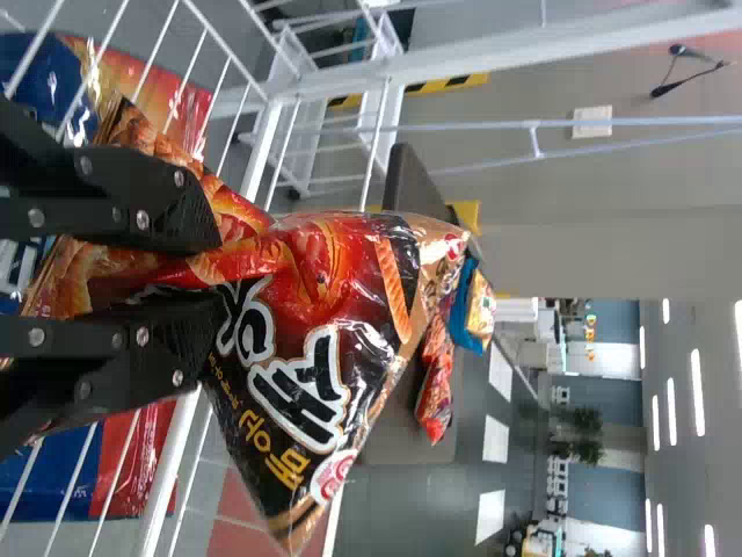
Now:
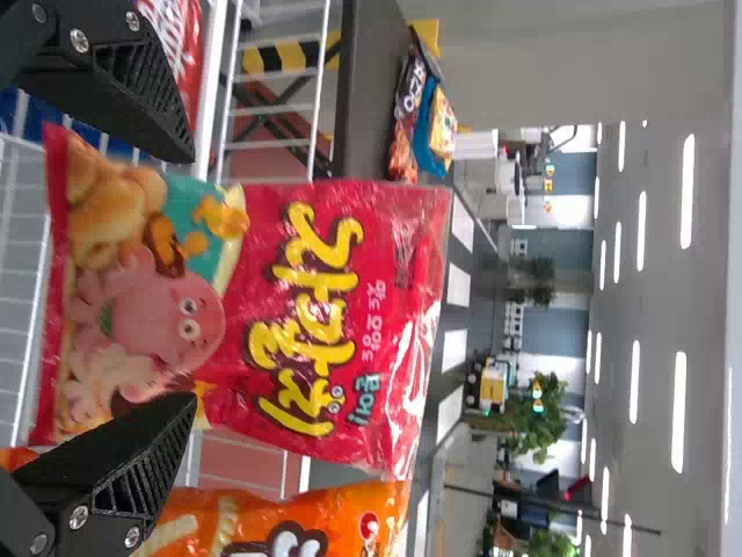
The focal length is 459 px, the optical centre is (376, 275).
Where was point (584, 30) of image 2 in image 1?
[626, 219]
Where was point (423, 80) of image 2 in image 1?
[462, 262]
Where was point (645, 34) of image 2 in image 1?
[690, 225]
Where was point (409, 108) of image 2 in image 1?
[447, 291]
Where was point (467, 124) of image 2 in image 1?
[506, 292]
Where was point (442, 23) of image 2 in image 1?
[481, 205]
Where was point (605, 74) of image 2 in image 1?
[650, 256]
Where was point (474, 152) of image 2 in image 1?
[513, 316]
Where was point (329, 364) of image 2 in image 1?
out of view
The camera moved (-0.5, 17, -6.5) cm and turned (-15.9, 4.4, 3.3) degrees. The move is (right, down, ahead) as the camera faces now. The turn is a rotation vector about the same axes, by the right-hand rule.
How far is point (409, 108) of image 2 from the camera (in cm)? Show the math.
Match in image 1: (447, 291)
Lens distortion: small
With the camera's turn undone = (447, 291) rotated by (15.9, -4.4, -3.3) degrees = (410, 159)
Disparity in y = 159 − 108 = 51 px
Pixels from centre = 159 − 275 = -116 px
Depth = (focal length × move down − pixels from centre × move ahead) ÷ disparity = (459 × 17 − (-116) × (-6.5)) ÷ 51 = (7803 − 754) ÷ 51 = 7049 ÷ 51 = 138.2 cm
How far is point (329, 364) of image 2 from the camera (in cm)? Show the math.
Match in image 1: out of view, so can't triangulate
Estimated depth ≈ 24.2 cm
